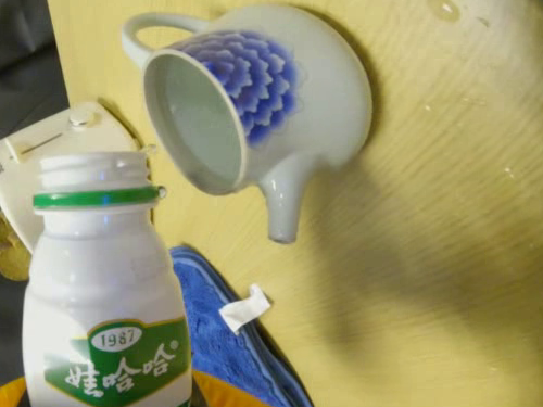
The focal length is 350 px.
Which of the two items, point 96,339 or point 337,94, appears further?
point 337,94

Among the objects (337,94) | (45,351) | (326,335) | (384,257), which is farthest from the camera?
(326,335)

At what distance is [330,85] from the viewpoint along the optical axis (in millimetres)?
106

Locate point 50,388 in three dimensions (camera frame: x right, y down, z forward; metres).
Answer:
(-0.059, 0.064, 0.073)

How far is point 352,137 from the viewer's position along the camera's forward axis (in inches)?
4.72

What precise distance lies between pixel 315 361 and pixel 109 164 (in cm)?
27.0

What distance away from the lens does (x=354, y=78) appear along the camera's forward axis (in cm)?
11.1

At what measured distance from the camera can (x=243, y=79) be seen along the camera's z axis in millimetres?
90

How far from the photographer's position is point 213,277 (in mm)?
349

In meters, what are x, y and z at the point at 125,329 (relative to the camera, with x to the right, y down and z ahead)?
(-0.037, 0.039, 0.081)

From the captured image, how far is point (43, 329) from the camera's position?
2.92 inches

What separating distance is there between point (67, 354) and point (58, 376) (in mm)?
11

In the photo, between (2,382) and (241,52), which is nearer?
(241,52)

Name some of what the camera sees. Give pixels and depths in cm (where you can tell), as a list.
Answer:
- wooden table [495,266]
- blue cloth mat [224,333]
- white water bottle [104,321]
- white teapot [268,103]: 9.5 cm

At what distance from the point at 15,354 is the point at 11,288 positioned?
12.2 centimetres

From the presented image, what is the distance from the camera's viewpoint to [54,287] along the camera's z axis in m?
0.077

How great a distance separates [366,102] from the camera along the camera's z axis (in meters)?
0.118

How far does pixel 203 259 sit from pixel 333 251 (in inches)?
7.41
